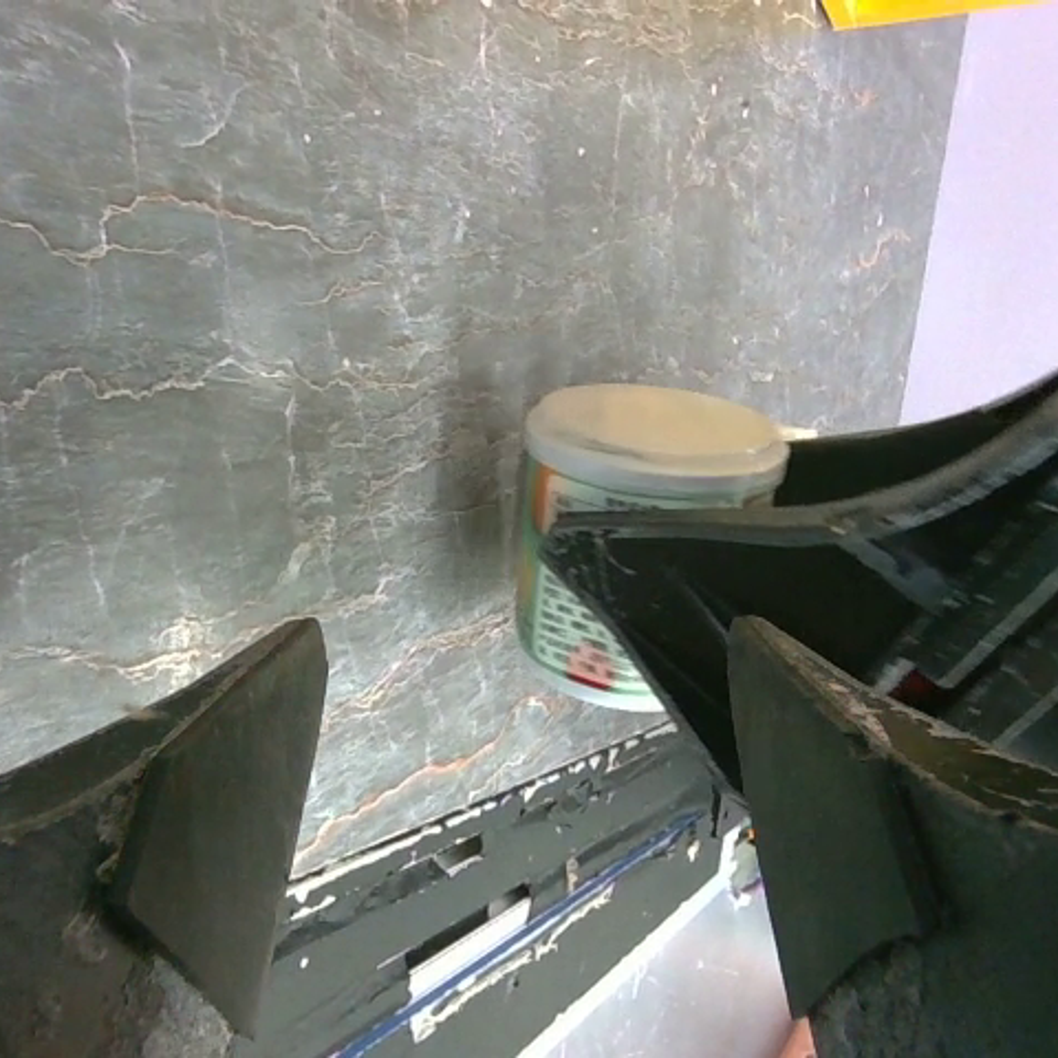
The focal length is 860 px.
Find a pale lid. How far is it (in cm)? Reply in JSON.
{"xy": [662, 439], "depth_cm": 21.0}
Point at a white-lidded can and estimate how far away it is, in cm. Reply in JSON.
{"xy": [607, 446], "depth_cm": 20.6}
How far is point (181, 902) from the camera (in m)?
0.09
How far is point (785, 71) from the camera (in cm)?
41.3
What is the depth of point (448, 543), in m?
0.25
